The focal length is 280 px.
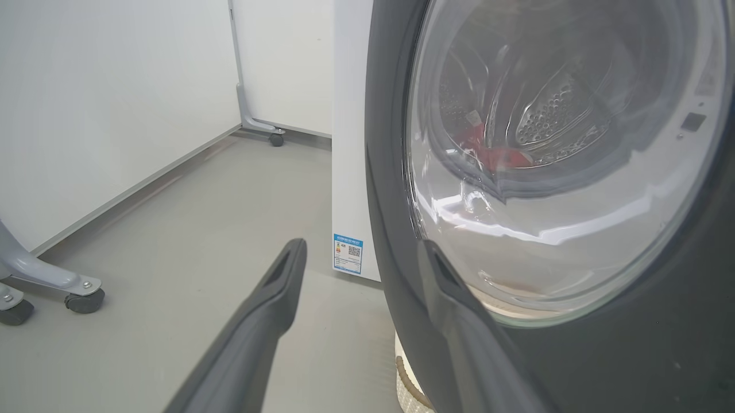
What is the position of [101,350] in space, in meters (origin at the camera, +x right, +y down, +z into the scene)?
(-0.467, 0.264, 0.475)

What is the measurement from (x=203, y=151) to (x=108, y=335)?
733 millimetres

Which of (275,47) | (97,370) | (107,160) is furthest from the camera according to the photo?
(275,47)

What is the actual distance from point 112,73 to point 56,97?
0.135 metres

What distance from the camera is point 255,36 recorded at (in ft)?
3.093

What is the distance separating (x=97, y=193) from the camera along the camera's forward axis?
0.676 meters

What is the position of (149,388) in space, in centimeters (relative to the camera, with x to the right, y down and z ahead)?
(-34.8, 30.1, 43.5)

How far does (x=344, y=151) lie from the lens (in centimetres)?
45.0

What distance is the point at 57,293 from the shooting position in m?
0.553

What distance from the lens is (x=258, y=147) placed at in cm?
111.8

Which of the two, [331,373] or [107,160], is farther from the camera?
[107,160]

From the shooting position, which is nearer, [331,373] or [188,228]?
[331,373]

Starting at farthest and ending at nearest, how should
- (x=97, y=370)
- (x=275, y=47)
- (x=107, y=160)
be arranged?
(x=275, y=47) → (x=107, y=160) → (x=97, y=370)

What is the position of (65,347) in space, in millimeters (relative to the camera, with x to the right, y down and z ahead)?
(-536, 261, 469)

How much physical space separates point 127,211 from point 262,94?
59.1 cm

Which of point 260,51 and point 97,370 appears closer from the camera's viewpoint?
point 97,370

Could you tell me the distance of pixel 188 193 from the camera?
0.859m

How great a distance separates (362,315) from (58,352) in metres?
0.545

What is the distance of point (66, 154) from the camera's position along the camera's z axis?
0.588 metres

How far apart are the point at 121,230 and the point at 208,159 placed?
38.6cm

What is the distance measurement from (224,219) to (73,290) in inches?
13.06

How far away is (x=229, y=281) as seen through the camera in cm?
61.4

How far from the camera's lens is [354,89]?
1.274ft
